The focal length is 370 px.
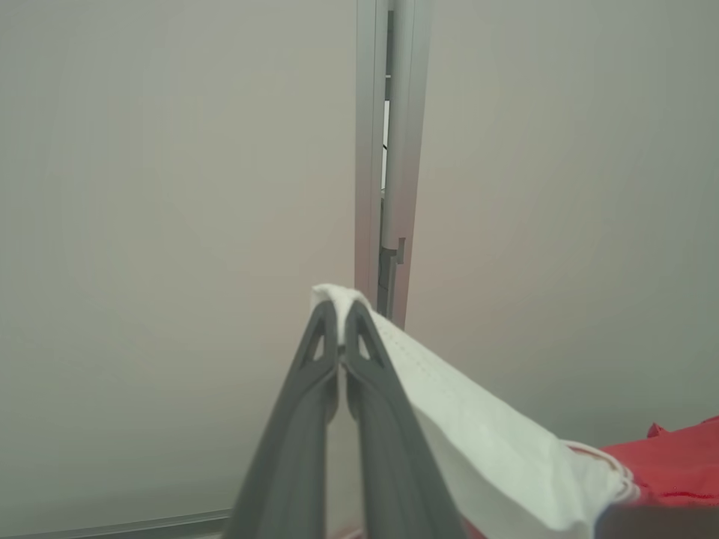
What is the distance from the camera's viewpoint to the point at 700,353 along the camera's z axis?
0.614m

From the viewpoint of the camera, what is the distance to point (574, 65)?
0.396m

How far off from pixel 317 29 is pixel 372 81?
0.069 m

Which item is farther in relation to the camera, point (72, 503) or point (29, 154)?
point (72, 503)

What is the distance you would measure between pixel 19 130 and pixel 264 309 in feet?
0.963

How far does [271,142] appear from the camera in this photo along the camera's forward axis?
0.366m

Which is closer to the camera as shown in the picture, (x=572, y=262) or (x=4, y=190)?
(x=4, y=190)

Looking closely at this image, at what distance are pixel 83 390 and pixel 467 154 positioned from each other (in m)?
0.534

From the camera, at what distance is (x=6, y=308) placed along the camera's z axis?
37.9 cm

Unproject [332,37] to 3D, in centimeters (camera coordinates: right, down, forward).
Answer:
(-2.5, -21.7, 33.9)

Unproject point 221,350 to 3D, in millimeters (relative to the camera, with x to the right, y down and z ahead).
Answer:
(-168, 100, 451)

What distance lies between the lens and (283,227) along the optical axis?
40.4cm

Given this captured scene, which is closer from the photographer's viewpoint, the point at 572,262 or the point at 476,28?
the point at 476,28

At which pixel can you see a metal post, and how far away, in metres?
(405, 152), 0.403 metres

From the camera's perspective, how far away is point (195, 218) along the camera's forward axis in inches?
15.01

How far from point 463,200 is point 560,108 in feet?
0.474

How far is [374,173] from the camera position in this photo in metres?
0.402

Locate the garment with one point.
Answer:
[497,456]

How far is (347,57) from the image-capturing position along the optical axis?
0.349 meters
